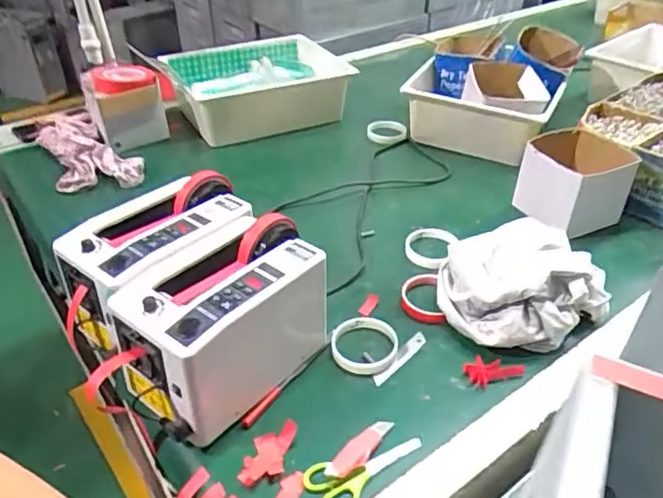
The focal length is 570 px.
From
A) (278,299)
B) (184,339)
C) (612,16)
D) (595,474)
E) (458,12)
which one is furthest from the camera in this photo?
(458,12)

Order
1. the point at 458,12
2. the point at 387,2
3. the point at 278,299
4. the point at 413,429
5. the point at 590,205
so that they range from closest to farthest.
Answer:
the point at 413,429, the point at 278,299, the point at 590,205, the point at 387,2, the point at 458,12

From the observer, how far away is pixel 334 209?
3.266ft

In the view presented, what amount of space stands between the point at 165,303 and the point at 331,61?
95.7cm

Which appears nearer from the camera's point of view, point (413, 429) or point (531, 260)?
point (413, 429)

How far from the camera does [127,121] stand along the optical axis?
1.232 meters

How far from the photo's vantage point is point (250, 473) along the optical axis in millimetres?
577

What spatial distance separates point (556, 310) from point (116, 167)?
0.780 metres

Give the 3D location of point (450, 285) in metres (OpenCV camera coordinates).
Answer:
(0.161, 0.050, 0.764)

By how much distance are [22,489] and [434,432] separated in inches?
16.98

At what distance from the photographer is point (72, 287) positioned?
0.686 meters

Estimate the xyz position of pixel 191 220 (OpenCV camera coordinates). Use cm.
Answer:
(-17.0, -3.5, 69.1)

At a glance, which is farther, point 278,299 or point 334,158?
point 334,158

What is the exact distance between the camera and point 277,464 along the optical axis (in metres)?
0.583

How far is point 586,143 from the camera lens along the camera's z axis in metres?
0.977

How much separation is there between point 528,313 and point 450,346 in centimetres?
10.4

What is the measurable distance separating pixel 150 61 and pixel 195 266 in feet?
2.369

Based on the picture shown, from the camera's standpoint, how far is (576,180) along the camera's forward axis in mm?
861

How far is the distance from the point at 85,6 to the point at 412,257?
84.5cm

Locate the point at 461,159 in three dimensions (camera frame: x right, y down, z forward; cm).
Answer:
(25.9, -17.9, 113.1)

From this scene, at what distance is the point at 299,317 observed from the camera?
0.705 metres

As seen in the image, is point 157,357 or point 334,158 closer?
point 157,357

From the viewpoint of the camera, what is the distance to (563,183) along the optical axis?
0.875 metres
